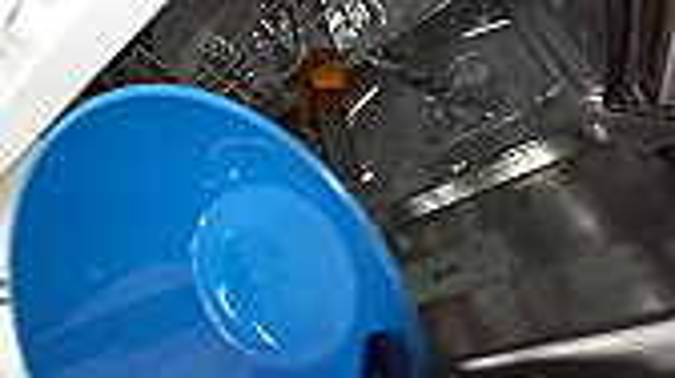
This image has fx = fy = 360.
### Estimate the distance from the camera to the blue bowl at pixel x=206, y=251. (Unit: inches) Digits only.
7.7

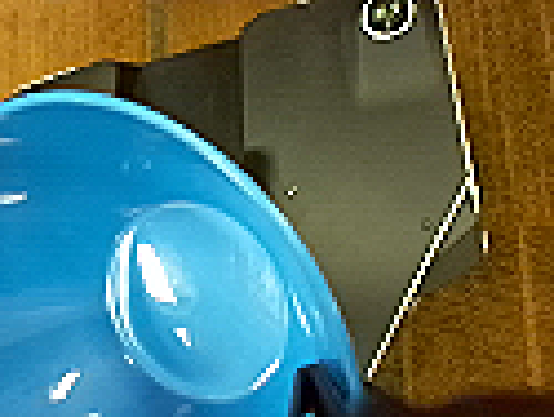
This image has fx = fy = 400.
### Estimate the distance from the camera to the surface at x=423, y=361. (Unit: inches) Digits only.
27.9

